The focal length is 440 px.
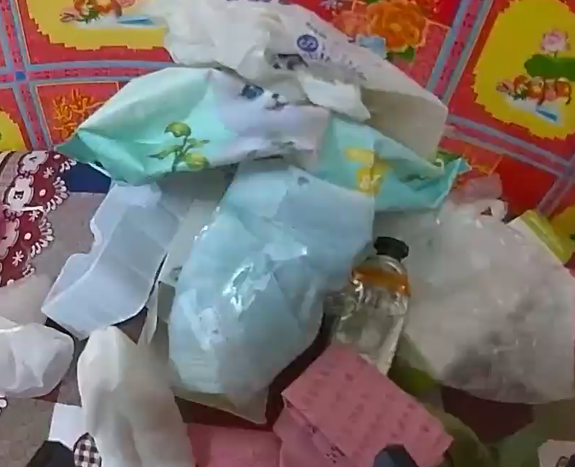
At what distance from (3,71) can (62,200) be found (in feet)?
0.371

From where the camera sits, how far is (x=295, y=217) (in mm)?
198

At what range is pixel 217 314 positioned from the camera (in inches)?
8.11

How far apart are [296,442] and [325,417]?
2.4 centimetres

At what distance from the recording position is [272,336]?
0.205m

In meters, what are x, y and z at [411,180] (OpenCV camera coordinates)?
(0.069, -0.031, 0.239)

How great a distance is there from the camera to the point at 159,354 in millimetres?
204

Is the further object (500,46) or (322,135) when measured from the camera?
(500,46)

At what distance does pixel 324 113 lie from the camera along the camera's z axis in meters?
0.192

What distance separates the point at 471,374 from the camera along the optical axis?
0.241m

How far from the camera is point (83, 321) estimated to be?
21.2 centimetres

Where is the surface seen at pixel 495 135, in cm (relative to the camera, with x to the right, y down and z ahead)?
(16.3, -8.4, 31.3)

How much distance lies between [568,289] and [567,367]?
2.09 inches

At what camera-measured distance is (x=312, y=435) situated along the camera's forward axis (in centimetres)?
19.5

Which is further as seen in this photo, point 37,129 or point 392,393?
point 37,129

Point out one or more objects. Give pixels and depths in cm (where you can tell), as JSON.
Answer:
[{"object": "small glass bottle", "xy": [373, 298]}, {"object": "pale blue plastic bag", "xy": [252, 298], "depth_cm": 20.6}, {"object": "white glove", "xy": [133, 412], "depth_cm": 17.8}, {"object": "teal wrapper", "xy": [165, 135], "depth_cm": 18.9}, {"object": "folded pink paper", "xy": [353, 412], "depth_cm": 19.4}]

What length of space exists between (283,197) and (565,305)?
0.688 feet

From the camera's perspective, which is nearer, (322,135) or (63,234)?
(322,135)
